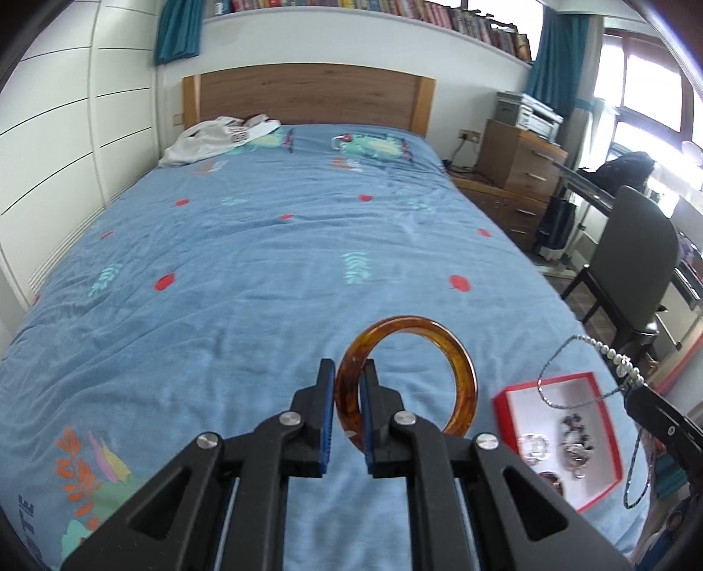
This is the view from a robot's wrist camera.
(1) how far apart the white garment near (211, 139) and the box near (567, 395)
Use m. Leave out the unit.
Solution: 1.539
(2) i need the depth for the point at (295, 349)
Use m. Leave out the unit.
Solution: 0.339
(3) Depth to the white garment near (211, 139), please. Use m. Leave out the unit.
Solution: 1.021
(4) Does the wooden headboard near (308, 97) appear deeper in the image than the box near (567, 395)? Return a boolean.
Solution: true
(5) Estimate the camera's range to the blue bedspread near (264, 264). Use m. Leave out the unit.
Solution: 0.463
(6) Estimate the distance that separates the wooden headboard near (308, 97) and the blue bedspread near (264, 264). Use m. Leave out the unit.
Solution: 1.372
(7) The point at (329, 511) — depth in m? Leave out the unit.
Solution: 0.204
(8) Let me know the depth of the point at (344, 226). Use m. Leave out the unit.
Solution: 0.598
